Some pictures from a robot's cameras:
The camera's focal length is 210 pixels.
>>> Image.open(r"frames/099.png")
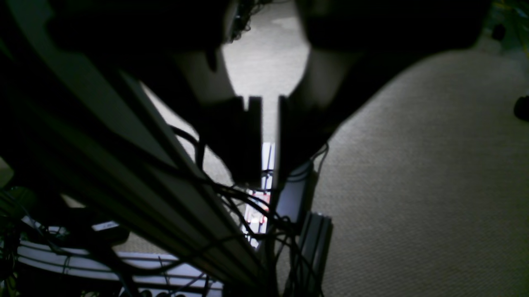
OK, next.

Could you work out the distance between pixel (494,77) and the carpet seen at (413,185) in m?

Approximately 0.630 m

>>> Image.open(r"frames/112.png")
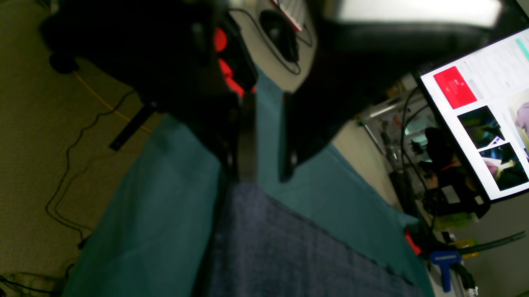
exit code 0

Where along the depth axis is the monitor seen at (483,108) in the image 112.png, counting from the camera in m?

Approximately 0.574 m

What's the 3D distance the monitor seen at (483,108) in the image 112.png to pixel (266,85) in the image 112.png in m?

Approximately 0.629 m

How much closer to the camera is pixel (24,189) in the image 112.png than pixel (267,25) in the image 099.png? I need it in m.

0.830 m

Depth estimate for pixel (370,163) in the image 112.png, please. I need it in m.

Approximately 0.638 m

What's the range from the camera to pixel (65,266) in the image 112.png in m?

Approximately 0.591 m

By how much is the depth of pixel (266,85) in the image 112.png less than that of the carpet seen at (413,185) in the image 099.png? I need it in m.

0.285 m

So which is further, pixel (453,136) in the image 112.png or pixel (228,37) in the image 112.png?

Pixel (453,136) in the image 112.png

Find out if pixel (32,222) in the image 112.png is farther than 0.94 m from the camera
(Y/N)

N

